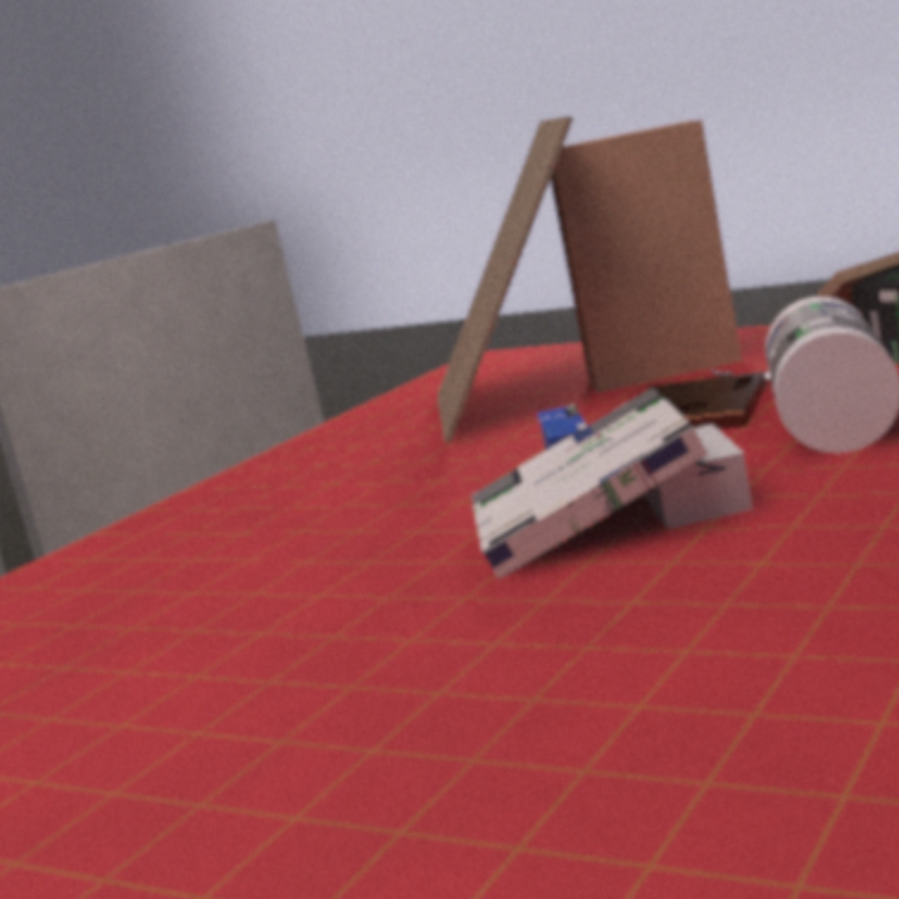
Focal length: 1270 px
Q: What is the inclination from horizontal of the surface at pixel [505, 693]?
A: 0 degrees
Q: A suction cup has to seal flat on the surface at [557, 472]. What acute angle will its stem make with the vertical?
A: 19 degrees
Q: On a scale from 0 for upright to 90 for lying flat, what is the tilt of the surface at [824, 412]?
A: 0 degrees
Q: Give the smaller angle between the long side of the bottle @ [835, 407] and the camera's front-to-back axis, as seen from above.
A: 14 degrees
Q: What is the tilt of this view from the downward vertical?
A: 76 degrees
